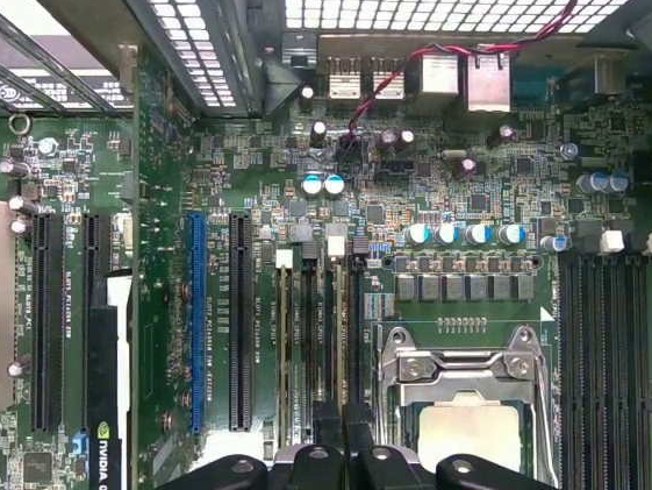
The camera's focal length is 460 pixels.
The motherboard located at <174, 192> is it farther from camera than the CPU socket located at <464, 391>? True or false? False
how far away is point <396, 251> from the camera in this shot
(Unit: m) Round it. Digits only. 0.20
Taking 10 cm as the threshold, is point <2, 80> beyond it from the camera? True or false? True
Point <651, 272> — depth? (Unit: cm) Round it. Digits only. 21
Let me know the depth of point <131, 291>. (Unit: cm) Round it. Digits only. 13
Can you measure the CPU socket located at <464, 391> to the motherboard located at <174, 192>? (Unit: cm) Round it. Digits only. 14
